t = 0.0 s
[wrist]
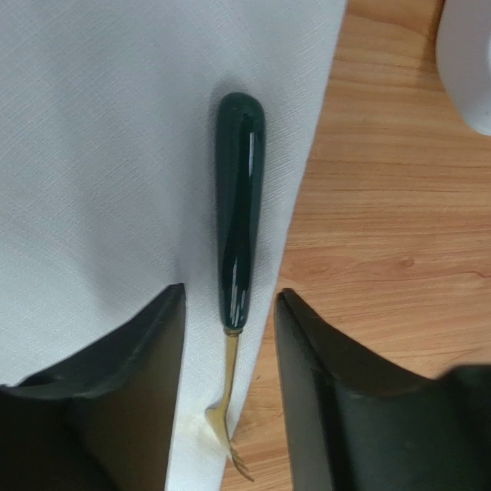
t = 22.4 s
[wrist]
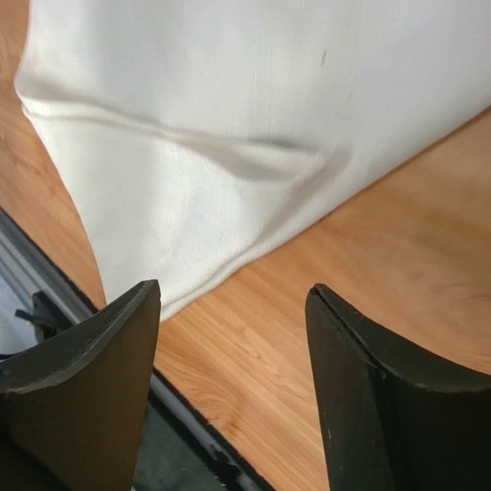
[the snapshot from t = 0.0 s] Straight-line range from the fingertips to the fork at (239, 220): 28 millimetres.
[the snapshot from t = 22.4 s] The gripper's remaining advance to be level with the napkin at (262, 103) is 99 millimetres.
